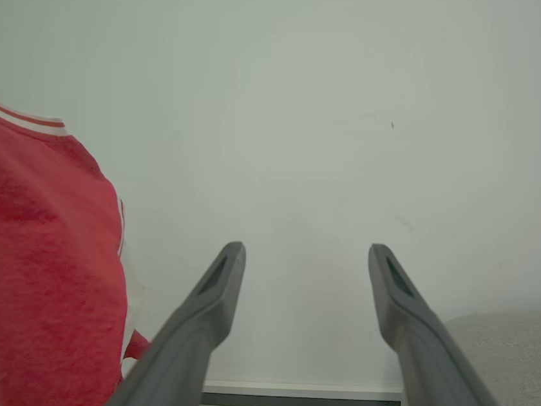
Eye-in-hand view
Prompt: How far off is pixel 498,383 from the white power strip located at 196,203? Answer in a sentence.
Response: There isn't a white power strip in this view.

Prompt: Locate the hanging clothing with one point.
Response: 22,265

